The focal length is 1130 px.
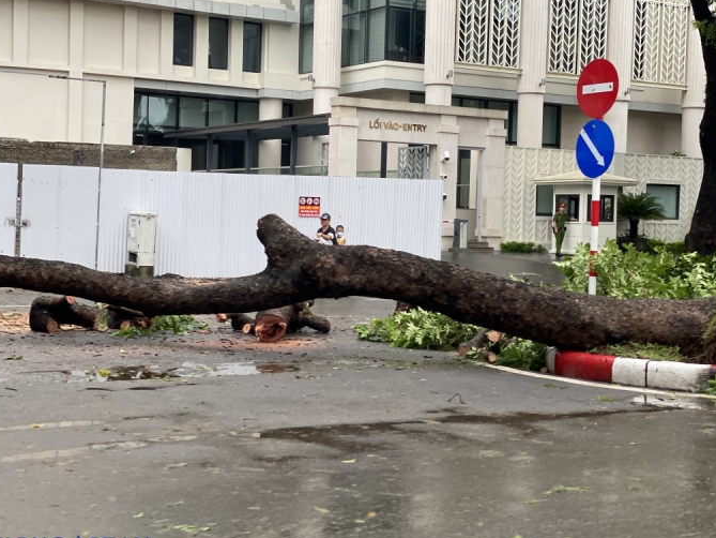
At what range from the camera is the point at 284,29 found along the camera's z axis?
47113 millimetres

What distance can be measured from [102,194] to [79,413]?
51.2ft

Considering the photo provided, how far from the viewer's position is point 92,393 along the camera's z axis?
8503 millimetres

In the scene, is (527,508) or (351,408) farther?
(351,408)

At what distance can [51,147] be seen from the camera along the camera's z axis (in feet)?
78.8

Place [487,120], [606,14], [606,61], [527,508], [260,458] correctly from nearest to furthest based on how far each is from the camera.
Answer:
[527,508] < [260,458] < [606,61] < [487,120] < [606,14]

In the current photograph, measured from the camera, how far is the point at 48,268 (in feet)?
36.6

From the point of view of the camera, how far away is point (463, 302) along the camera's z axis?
10.1 metres

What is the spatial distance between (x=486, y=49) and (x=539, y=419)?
38.0 m

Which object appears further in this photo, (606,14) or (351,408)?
(606,14)

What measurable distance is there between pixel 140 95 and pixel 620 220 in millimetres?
19505

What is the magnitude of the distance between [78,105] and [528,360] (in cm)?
3509

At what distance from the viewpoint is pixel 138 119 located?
4536 centimetres

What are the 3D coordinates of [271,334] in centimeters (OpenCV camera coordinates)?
(-94, 72, 1233)

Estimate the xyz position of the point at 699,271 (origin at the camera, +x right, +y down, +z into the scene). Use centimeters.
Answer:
(365, 3, 1209)

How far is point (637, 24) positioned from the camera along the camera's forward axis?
47334 mm

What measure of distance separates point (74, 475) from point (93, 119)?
3897 cm

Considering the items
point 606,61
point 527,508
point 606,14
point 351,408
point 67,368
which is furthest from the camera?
point 606,14

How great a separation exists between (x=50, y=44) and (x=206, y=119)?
7.39m

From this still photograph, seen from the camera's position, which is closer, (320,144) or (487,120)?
(487,120)

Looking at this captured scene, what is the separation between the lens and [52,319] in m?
12.7

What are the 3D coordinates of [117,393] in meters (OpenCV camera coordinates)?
(-1.81, 0.94, 8.53)

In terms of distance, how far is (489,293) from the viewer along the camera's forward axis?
395 inches
